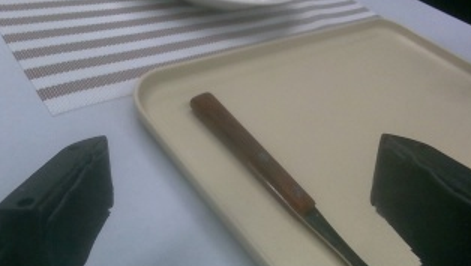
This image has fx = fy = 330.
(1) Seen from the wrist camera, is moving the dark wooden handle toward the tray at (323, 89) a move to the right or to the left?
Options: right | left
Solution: right
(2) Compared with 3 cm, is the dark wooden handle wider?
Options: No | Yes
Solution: No
